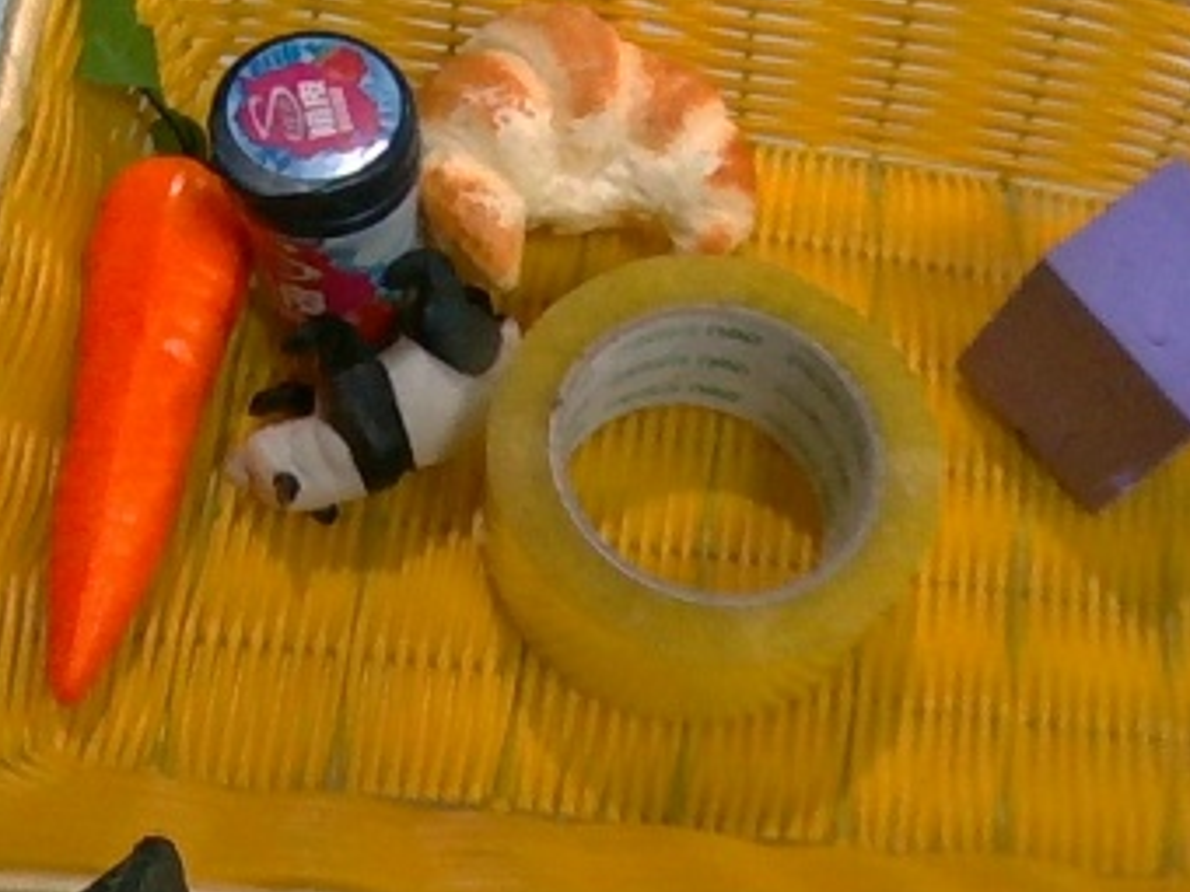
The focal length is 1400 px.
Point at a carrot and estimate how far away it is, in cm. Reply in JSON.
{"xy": [148, 418], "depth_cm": 33.6}
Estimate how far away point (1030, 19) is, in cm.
39.4
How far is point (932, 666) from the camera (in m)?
0.369
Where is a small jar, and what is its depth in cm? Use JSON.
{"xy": [316, 138], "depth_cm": 30.7}
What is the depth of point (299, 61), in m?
0.313
